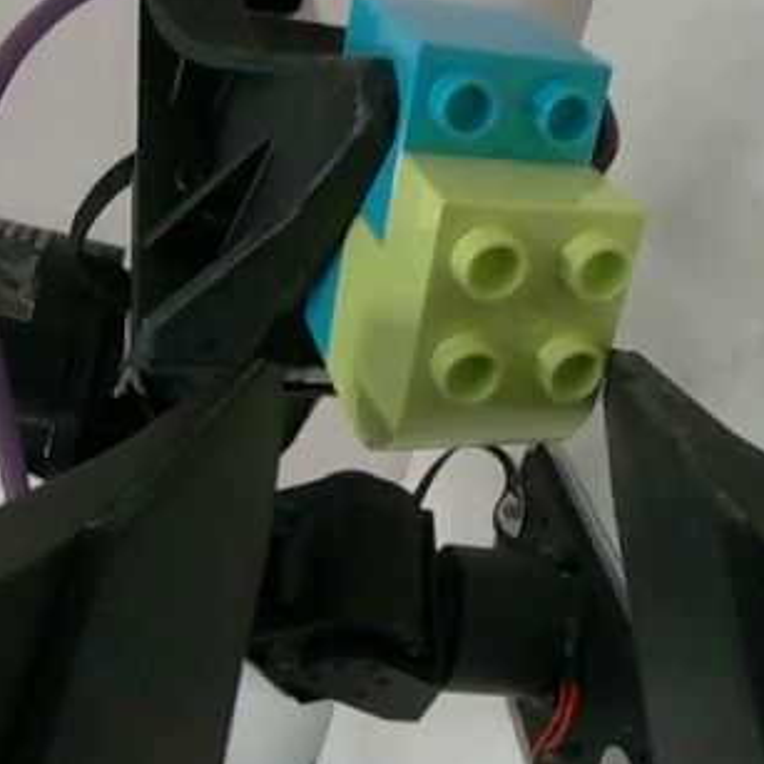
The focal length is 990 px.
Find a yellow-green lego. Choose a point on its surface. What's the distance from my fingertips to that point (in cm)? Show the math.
Where the fingertips would meet: pixel (443, 373), depth ≈ 14.9 cm
Yellow-green lego: pixel (476, 319), depth ≈ 13.7 cm
Forward = object depth - fingertip depth = 13.7 - 14.9 = -1.2 cm
Right of the fingertips ≈ 0.5 cm
Down from the fingertips ≈ -0.9 cm
Straight-line distance = √(forward² + right² + down²) = √((-1.2)² + 0.5² + (-0.9)²) = 1.6 cm
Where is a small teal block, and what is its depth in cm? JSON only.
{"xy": [498, 88], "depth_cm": 14.4}
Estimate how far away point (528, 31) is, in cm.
16.0
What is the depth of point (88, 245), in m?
0.28
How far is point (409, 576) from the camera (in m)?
0.39
